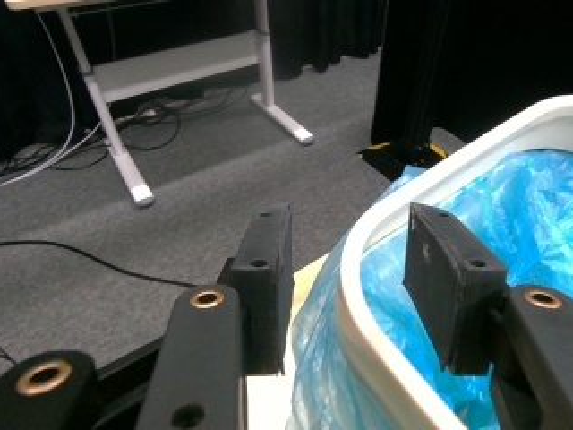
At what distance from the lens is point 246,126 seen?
1.903m

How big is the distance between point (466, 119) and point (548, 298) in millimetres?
1554

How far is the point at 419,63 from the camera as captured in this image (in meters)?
1.361

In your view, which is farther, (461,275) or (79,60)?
(79,60)

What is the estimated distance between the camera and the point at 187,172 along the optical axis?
1.653 meters

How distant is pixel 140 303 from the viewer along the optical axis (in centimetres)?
121.4

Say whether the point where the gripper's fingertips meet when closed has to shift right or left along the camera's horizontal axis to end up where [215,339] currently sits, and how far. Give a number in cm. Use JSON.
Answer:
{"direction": "left", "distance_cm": 2.8}

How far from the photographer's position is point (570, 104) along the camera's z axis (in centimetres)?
17.7

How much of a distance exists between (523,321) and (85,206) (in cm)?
166.7

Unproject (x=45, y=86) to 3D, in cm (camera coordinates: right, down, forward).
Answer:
(-97.7, -52.2, 164.4)

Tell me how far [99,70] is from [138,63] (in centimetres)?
15.0

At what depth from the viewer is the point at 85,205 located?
1534 mm

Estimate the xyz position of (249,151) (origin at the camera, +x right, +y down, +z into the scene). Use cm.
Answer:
(-16.0, -28.4, 175.3)

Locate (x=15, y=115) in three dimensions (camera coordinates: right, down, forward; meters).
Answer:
(-1.113, -0.410, 1.670)

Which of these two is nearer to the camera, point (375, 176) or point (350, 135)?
point (375, 176)

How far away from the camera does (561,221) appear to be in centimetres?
17.6

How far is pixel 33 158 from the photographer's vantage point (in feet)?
5.660

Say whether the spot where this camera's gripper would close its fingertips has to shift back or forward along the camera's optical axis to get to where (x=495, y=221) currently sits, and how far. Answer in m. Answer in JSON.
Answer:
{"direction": "forward", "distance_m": 0.071}

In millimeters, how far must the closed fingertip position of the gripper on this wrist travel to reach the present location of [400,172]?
1564

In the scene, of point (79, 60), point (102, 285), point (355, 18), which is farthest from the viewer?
point (355, 18)

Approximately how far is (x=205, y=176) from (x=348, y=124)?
0.749 metres

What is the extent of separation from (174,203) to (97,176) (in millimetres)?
388

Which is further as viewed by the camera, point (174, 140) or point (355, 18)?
point (355, 18)

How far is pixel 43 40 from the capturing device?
1.536m

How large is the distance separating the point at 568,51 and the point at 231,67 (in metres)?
1.320

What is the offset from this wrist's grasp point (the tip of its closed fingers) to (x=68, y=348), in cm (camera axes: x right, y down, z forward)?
(-62.2, 36.5, 100.8)

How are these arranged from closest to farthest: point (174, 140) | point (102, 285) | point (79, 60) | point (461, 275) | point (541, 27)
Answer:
point (461, 275) → point (541, 27) → point (102, 285) → point (79, 60) → point (174, 140)
